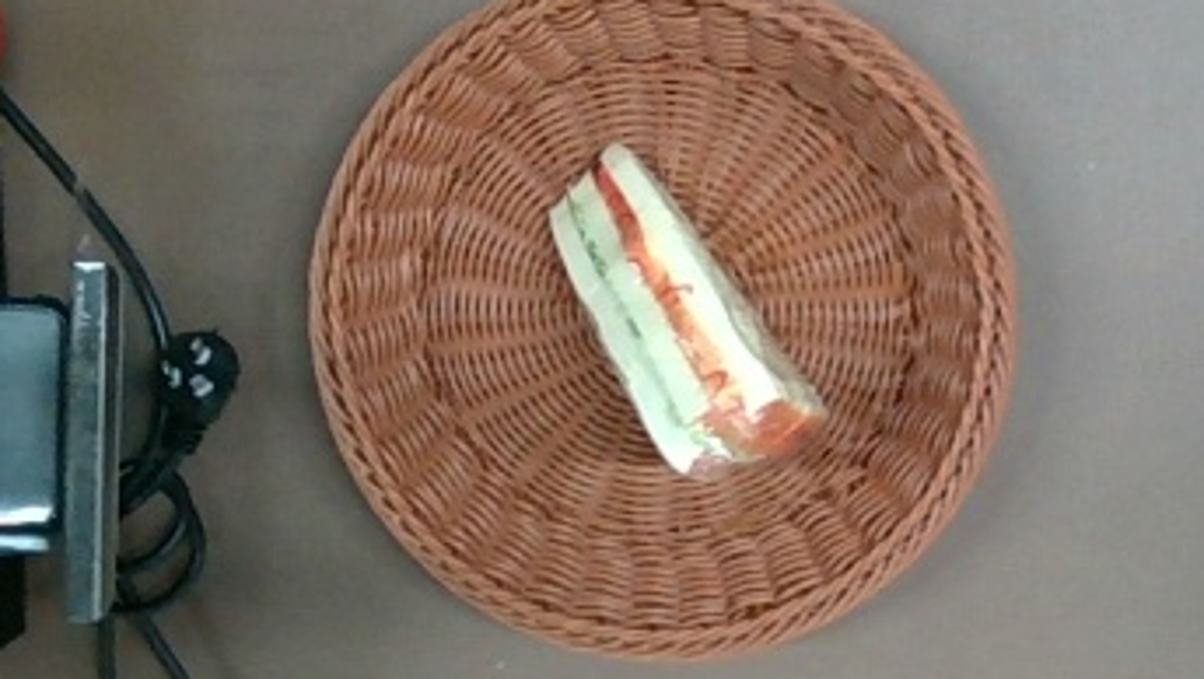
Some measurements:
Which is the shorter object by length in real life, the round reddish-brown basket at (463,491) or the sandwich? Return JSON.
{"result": "sandwich"}

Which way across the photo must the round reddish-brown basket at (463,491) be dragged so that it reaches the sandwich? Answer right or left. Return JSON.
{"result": "right"}

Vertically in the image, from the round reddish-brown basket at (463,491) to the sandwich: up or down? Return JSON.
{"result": "up"}

